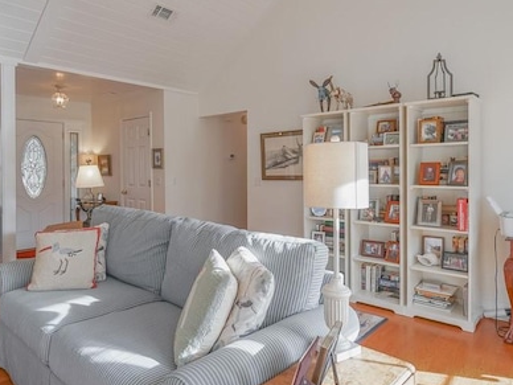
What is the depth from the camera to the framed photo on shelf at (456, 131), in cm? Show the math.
Opposite edges: (443, 131), (468, 131)
True size across the view ≈ 20.4 cm
Apparent size = 468 − 443 = 25 px
Focal length ≈ 390 px
Distance = focal length × true size ÷ apparent size = 390 × 20.4 ÷ 25 = 318.2 cm
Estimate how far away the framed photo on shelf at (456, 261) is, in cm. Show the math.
Opposite edges: (441, 261), (468, 261)
True size across the view ≈ 21.8 cm
Apparent size = 468 − 441 = 27 px
Distance = focal length × true size ÷ apparent size = 390 × 21.8 ÷ 27 = 314.9 cm
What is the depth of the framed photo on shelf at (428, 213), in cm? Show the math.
Opposite edges: (429, 196), (429, 226)
True size across the view ≈ 26.1 cm
Apparent size = 226 − 196 = 30 px
Distance = focal length × true size ÷ apparent size = 390 × 26.1 ÷ 30 = 339.3 cm
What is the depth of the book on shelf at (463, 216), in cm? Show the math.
Opposite edges: (462, 197), (462, 231)
True size across the view ≈ 27.2 cm
Apparent size = 231 − 197 = 34 px
Distance = focal length × true size ÷ apparent size = 390 × 27.2 ÷ 34 = 312.0 cm
